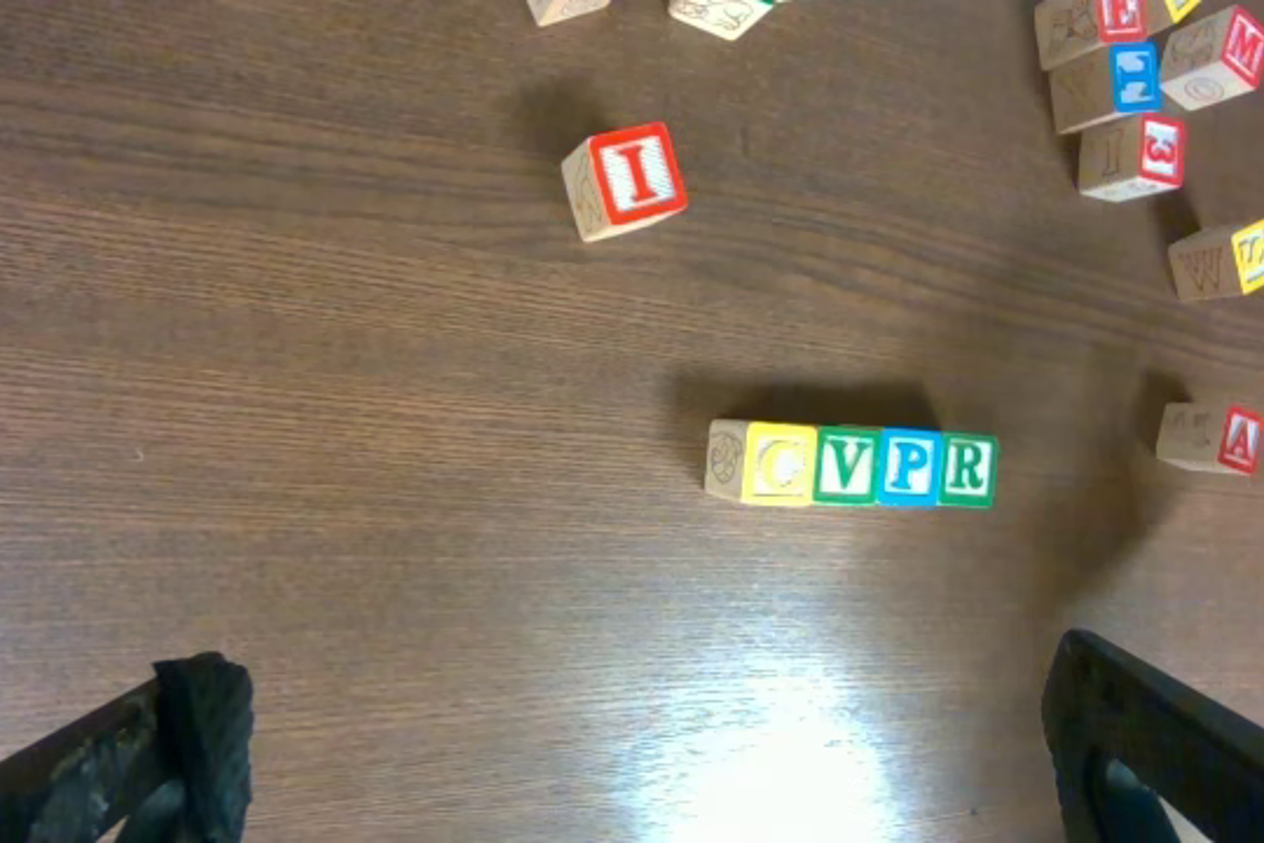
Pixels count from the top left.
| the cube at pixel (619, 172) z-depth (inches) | 10.0 |
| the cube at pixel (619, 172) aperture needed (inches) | 1.5 |
